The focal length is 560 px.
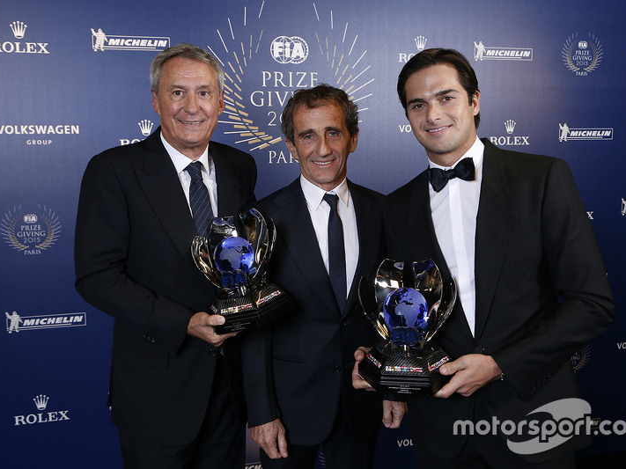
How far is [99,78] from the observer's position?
3.25 metres

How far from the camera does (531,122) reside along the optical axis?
385 cm

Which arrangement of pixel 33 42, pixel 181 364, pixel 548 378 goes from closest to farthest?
pixel 548 378, pixel 181 364, pixel 33 42

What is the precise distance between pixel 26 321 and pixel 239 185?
1802 millimetres

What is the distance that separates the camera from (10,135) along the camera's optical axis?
10.4 ft

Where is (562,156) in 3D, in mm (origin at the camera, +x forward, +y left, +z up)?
(3895, -1746, 549)

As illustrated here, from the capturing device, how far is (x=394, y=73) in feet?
11.9

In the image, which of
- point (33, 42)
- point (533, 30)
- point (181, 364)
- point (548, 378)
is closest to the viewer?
point (548, 378)

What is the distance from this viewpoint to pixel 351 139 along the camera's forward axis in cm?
228

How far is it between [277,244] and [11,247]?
6.47ft

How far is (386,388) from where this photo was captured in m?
1.67

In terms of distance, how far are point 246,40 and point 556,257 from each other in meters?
2.41

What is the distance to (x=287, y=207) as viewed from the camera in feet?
7.02

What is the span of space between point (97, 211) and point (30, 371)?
1.74m

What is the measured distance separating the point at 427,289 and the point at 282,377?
712mm

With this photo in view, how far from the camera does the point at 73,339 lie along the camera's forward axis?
3.34 m

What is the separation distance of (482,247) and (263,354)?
0.88 meters

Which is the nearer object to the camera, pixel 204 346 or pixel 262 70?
pixel 204 346

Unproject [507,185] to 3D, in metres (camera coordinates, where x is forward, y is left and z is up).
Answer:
(1.76, -0.62, 0.16)

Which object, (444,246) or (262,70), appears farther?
(262,70)

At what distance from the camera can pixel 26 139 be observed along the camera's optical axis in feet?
10.5

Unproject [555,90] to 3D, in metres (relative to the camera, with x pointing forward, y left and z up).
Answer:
(3.86, -1.68, 1.00)

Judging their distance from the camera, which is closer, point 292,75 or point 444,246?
point 444,246
